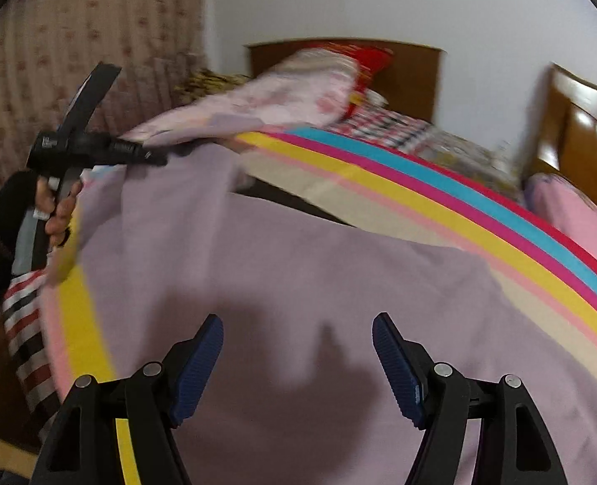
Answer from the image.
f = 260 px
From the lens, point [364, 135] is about 996 mm away.
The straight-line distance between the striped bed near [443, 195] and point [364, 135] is 798 mm.
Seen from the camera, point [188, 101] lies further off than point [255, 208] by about 1430 mm.
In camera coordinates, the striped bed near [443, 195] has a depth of 303 mm.
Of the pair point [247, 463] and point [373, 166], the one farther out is point [373, 166].
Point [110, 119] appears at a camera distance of 1372 mm.
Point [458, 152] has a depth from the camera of 967 mm.
